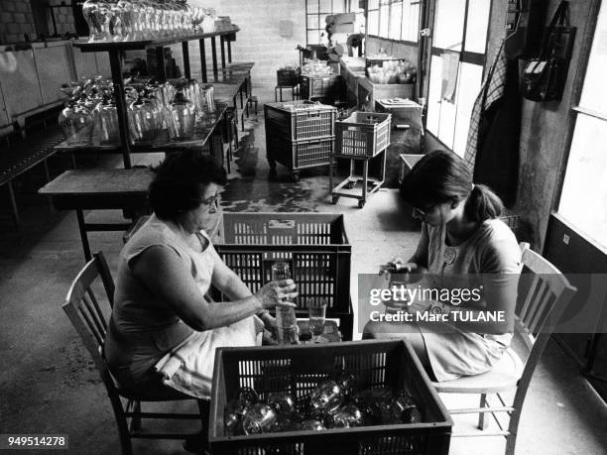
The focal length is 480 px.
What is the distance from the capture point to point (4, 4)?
790 centimetres

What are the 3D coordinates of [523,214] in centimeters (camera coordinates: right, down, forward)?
(170, -10, 369)

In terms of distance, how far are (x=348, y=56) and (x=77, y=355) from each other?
9.83m

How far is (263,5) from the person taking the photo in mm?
13227

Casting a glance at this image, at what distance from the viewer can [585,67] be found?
285 cm

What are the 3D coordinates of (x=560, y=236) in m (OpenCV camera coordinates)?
(1.66, 0.06, 3.08)

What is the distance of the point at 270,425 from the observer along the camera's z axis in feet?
4.38

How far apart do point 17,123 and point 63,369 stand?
4.45 m

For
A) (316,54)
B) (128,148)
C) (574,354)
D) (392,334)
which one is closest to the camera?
(392,334)

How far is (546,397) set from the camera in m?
2.52

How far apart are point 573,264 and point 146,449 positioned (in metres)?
2.61

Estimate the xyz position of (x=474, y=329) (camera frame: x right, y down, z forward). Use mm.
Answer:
(671, 400, 1866)

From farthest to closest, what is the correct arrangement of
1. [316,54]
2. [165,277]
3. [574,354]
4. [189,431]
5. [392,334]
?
[316,54]
[574,354]
[189,431]
[392,334]
[165,277]

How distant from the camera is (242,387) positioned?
1.43m

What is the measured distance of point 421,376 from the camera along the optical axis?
4.20ft

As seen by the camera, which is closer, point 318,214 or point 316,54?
point 318,214

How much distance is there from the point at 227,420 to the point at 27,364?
215cm

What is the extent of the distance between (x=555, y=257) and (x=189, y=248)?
2.48m

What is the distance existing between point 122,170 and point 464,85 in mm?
3643

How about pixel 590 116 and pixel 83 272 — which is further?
pixel 590 116

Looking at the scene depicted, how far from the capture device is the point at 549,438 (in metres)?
2.26

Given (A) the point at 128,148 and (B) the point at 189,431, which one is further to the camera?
(A) the point at 128,148

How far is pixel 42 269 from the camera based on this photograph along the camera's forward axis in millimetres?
4031
